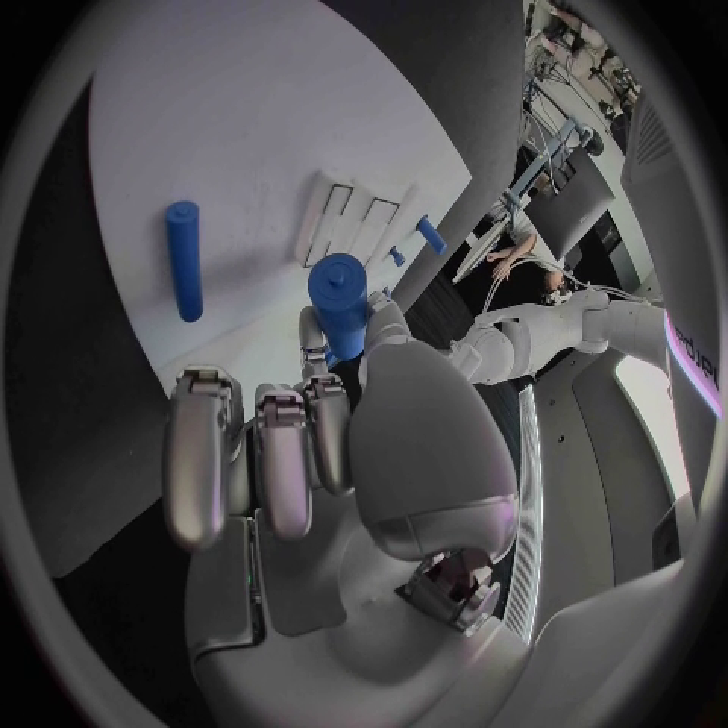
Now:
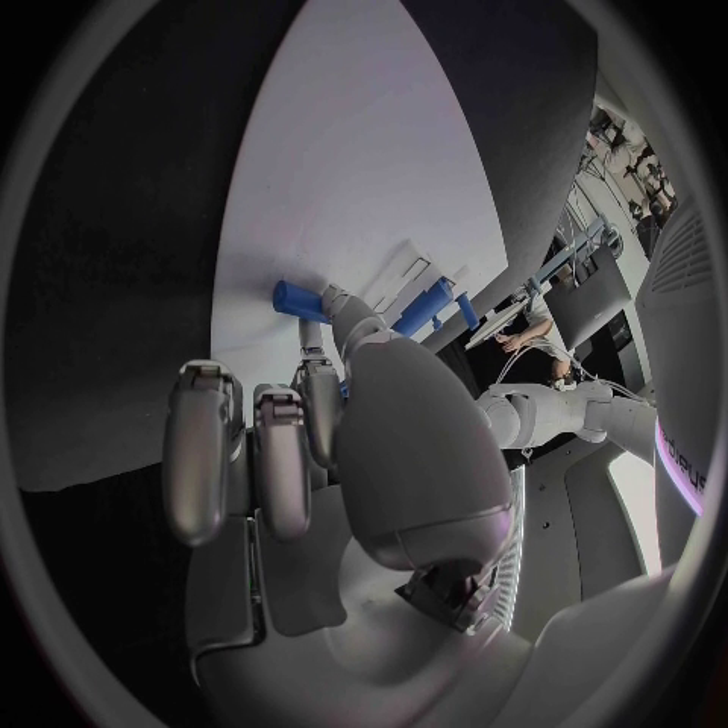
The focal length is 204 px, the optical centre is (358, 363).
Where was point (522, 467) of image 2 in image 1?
[529, 387]
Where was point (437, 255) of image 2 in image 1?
[367, 180]
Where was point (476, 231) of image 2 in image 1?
[411, 138]
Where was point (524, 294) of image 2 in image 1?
[504, 213]
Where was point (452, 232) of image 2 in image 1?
[376, 146]
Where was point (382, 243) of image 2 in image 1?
[281, 188]
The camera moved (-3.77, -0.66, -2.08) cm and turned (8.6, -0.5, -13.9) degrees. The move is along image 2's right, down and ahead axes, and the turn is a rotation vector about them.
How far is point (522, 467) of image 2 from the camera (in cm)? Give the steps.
Match in image 1: (529, 387)
Lens distortion: too large to triangulate
Depth ≈ 217.0 cm
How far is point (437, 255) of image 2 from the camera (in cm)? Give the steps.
Match in image 1: (367, 180)
Lens distortion: too large to triangulate
Depth ≈ 16.0 cm
